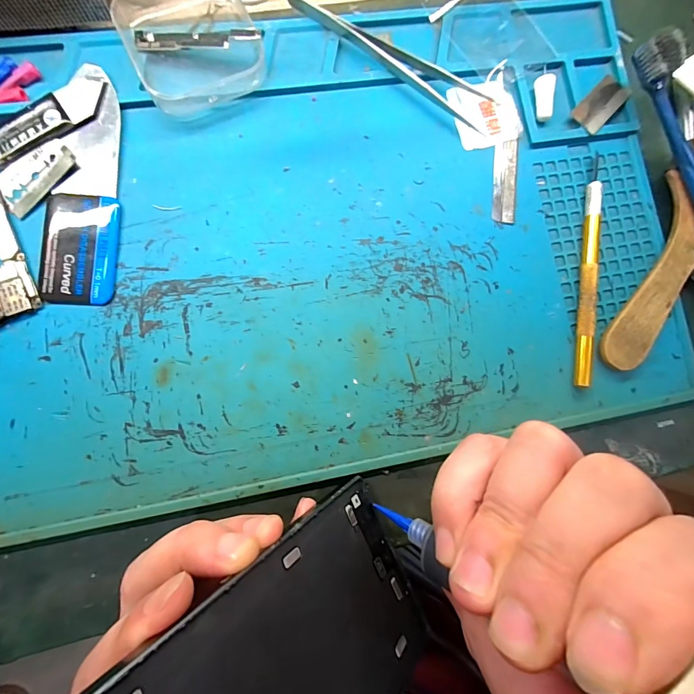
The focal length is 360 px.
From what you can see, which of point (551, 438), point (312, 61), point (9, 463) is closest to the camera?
point (551, 438)

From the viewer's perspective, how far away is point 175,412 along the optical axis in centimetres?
17.9

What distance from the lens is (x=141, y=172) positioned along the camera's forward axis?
183 mm

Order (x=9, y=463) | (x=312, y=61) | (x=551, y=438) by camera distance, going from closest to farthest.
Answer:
(x=551, y=438), (x=9, y=463), (x=312, y=61)

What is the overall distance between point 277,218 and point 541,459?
0.533 ft

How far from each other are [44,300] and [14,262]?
0.076 ft

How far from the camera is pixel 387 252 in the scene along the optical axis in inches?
7.72

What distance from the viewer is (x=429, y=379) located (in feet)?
0.635

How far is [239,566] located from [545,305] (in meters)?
0.194

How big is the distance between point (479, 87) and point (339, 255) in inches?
4.92

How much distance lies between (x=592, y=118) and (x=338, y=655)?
0.968 feet

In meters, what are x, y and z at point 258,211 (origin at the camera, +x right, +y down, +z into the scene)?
(-0.047, -0.073, 0.190)

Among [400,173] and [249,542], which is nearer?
[249,542]

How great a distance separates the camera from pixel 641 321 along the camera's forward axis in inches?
7.80

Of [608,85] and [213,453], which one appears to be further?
[608,85]

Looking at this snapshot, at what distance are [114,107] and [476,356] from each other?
9.08 inches

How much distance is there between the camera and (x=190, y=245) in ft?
0.607

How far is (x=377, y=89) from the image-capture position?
0.199 meters

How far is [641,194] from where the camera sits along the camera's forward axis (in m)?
0.214

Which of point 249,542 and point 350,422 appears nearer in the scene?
point 249,542

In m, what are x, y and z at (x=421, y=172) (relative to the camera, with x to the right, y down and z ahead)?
(0.042, -0.099, 0.201)

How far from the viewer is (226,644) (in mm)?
108

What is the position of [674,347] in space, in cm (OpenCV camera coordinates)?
(18.8, 0.0, 20.9)
